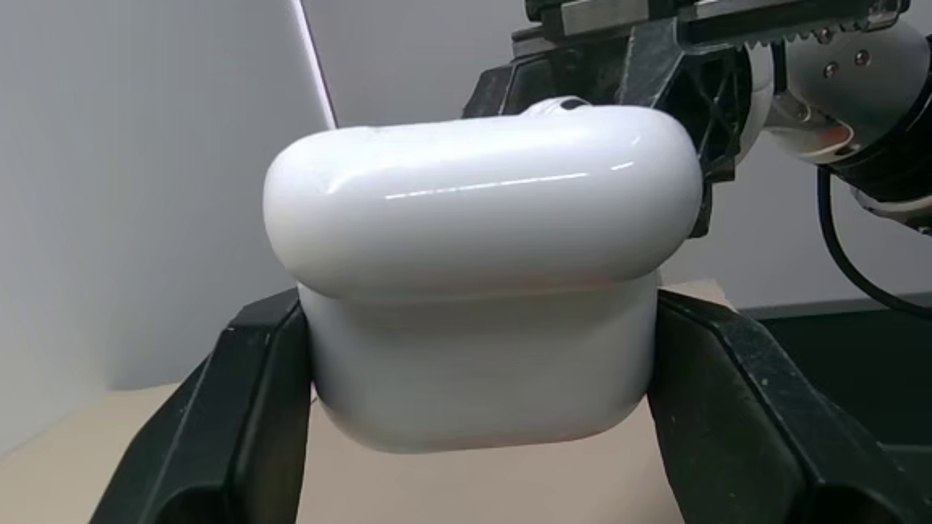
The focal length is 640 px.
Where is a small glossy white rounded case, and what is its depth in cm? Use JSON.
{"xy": [473, 261], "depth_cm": 7.3}
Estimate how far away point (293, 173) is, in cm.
7.4
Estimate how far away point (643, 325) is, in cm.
8.5
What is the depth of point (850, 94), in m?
0.227
